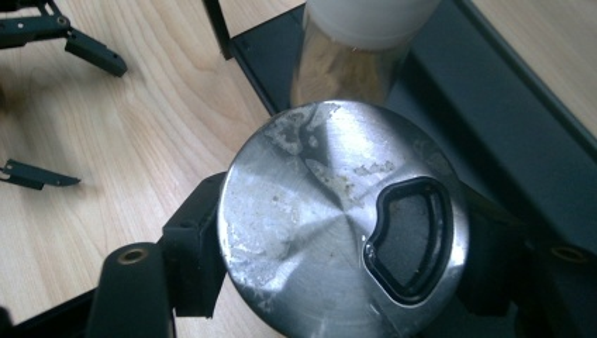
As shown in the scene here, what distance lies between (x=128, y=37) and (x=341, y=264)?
0.317 metres

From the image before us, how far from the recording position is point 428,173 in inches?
3.10

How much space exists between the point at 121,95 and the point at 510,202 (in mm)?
341

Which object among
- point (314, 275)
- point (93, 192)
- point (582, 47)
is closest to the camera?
point (314, 275)

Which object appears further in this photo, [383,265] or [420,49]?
[420,49]

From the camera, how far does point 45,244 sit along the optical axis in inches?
9.37

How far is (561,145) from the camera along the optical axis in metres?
0.257

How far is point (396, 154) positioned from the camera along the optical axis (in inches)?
3.14

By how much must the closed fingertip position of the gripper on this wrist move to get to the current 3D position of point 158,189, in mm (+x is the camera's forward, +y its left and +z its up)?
(139, 124, -10)

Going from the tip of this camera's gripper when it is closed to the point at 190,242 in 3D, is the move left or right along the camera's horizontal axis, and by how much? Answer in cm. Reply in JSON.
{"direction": "left", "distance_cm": 3.5}

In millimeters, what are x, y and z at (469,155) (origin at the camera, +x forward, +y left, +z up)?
(252, -142, 11)

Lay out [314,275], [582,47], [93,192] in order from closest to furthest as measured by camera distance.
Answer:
[314,275], [93,192], [582,47]

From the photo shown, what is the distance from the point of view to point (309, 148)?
0.080m

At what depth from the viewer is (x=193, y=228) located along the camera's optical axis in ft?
0.241

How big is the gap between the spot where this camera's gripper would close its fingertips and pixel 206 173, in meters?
0.168

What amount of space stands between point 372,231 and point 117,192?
24.2 centimetres

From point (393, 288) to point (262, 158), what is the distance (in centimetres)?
4.5

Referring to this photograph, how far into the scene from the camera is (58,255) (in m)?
0.236

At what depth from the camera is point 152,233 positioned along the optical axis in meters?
0.242

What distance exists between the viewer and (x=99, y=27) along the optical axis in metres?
0.297

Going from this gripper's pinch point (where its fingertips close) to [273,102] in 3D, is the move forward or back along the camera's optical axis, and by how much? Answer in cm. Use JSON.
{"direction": "forward", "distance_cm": 15.1}

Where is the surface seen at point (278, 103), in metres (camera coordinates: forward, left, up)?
(0.263, 0.017, 0.056)

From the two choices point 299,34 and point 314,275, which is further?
point 299,34

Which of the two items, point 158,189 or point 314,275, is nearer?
point 314,275

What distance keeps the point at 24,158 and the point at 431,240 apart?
32.1 cm

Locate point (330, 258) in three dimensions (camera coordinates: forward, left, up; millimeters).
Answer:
(73, -8, -21)

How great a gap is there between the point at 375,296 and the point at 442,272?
0.017m
